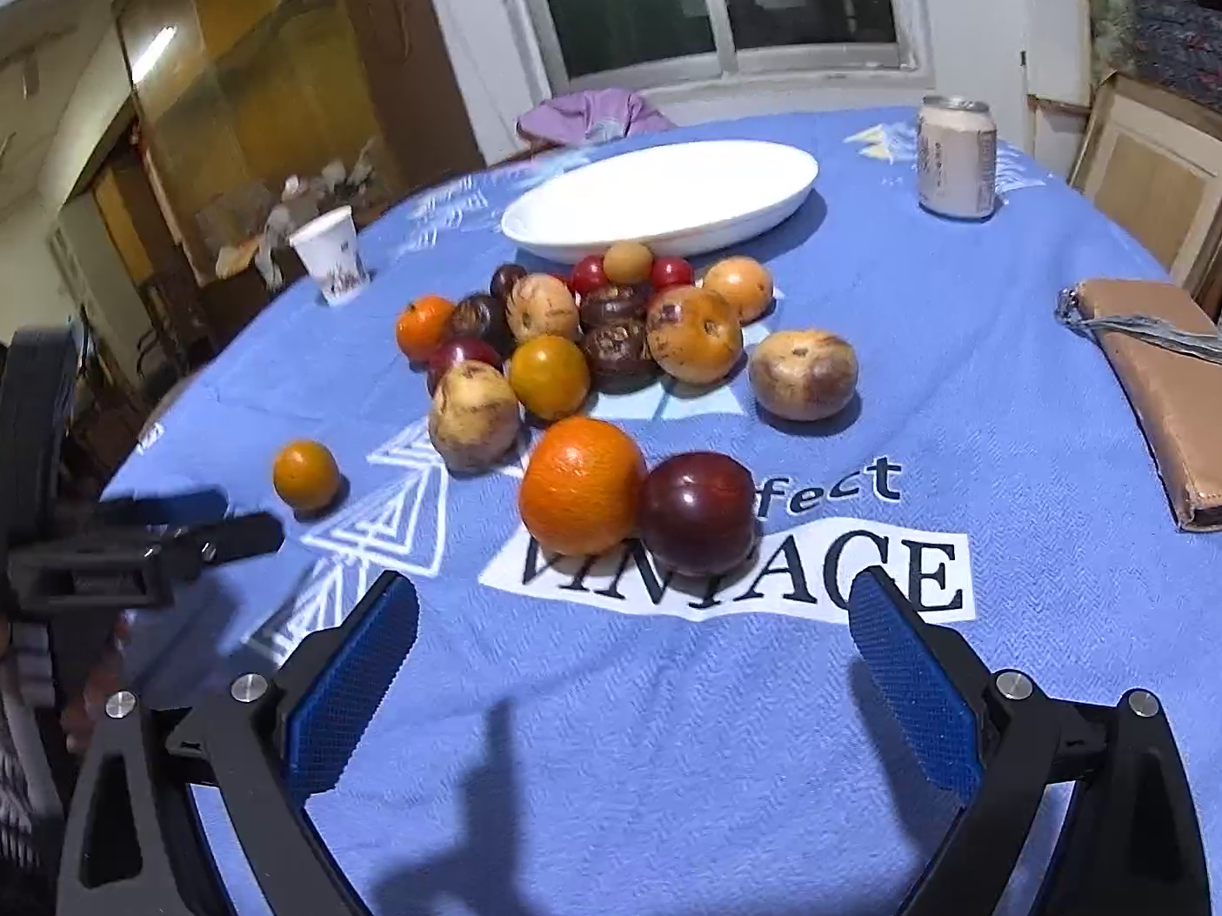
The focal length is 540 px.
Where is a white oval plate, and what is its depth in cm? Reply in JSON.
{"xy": [684, 200], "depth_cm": 43.4}
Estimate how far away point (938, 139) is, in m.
0.301
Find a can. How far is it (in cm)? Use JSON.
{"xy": [954, 130], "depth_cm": 28.7}
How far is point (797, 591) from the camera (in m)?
0.149
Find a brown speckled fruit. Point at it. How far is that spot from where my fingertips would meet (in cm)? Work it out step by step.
Where the fingertips would meet: at (641, 571), depth ≈ 12.9 cm
Brown speckled fruit: at (693, 326), depth ≈ 22.6 cm
Forward = object depth - fingertip depth = 22.6 - 12.9 = 9.7 cm
Right of the fingertips ≈ 2.3 cm
Down from the fingertips ≈ -7.8 cm
Straight-line distance = √(forward² + right² + down²) = √(9.7² + 2.3² + (-7.8)²) = 12.7 cm
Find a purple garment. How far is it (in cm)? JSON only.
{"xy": [597, 114], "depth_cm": 114.2}
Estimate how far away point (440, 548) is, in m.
0.203
